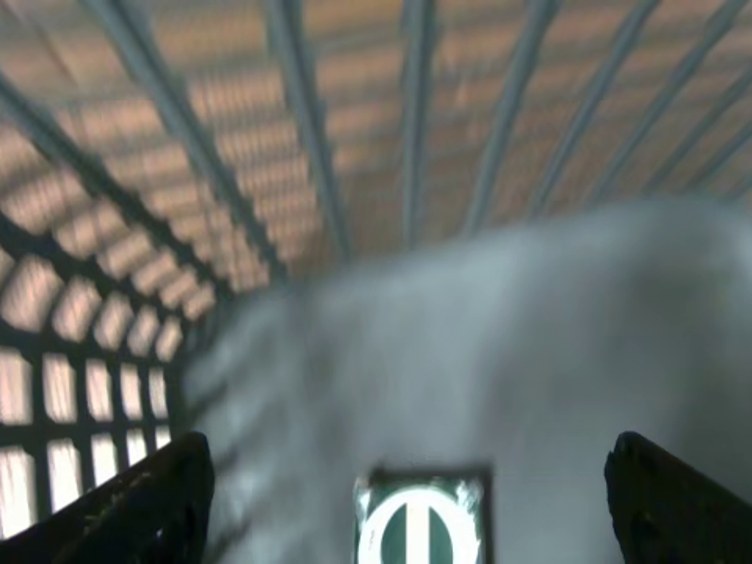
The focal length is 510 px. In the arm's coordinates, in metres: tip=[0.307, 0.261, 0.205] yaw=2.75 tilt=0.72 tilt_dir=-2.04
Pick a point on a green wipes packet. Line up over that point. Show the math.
Green wipes packet: pixel (422, 509)
Where the gripper would land: (379, 433)
Gap right in the picture ≈ 0.022 m
Gap up in the picture ≈ -0.035 m
Picture right, in the arm's axes = (cos(yaw), sin(yaw)) = (cos(2.75), sin(2.75)) = (-0.924, 0.382)
Picture up, in the arm's axes = (-sin(yaw), cos(yaw)) = (-0.382, -0.924)
Move = gap right × picture right + gap up × picture up = 0.022 × (-0.924, 0.382) + (-0.035) × (-0.382, -0.924) = (-0.007, 0.041) m
Goal = tip + move = (0.307, 0.261) + (-0.007, 0.041) = (0.300, 0.302) m
Distance to move = √((-0.007)² + 0.041²) = 0.042 m
Already lined up (within 0.02 m)? 0.042 ≥ 0.02, so no
